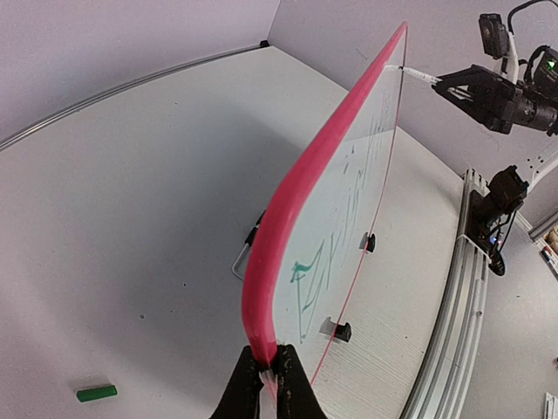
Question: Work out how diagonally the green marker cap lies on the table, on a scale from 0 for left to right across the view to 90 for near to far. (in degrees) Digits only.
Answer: 26

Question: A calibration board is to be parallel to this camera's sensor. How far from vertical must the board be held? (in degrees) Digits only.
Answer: 49

